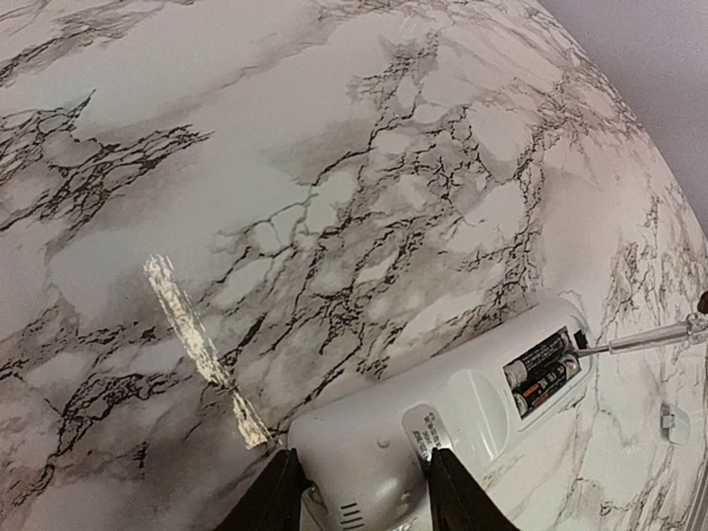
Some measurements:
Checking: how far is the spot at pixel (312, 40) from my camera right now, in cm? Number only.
17.3
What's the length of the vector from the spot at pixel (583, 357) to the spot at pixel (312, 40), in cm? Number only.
20.6
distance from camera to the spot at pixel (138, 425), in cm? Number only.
8.8
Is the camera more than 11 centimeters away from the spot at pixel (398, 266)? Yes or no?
yes
